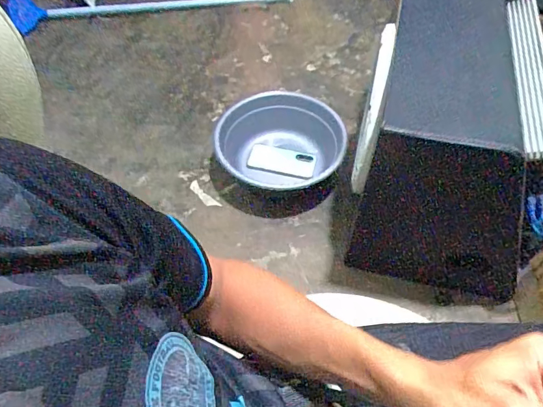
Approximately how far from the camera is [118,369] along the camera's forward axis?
8.28 inches

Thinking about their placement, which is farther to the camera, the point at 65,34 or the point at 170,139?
the point at 65,34

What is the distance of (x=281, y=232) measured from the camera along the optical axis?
944 mm

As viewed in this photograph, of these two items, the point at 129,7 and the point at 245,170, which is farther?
the point at 129,7

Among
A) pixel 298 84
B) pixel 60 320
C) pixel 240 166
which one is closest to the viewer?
pixel 60 320

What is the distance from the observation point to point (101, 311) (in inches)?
8.48

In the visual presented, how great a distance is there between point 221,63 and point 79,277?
121.7 centimetres

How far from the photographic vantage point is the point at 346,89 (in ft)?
3.964

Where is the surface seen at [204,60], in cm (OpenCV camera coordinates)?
(-22.0, -46.9, 134.1)

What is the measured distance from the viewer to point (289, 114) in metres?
1.048

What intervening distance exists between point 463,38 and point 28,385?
0.696 meters

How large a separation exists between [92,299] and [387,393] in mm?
198

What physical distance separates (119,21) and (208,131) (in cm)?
68.6

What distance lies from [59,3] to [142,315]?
173.5cm

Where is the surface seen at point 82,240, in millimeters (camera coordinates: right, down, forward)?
(-103, 20, 223)

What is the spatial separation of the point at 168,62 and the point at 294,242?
0.859m

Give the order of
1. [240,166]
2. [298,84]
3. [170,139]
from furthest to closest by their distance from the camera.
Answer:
[298,84]
[170,139]
[240,166]

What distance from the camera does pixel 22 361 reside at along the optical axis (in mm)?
178

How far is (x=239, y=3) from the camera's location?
1534 millimetres

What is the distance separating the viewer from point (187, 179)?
3.368ft

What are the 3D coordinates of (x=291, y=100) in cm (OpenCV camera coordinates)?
(5.1, -25.9, 102.7)

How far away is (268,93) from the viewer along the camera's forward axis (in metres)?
1.040

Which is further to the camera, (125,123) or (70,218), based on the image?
(125,123)
